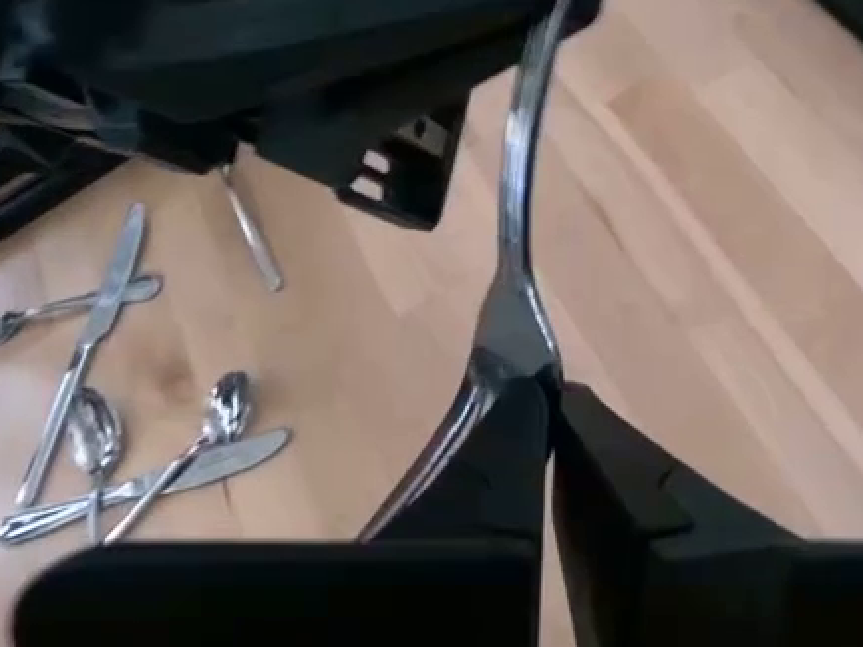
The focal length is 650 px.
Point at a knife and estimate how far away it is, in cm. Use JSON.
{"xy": [122, 265], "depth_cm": 47.9}
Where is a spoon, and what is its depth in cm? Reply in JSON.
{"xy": [229, 407], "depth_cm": 41.4}
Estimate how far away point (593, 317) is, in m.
0.379
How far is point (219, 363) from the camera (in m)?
0.434
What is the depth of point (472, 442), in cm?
8.0
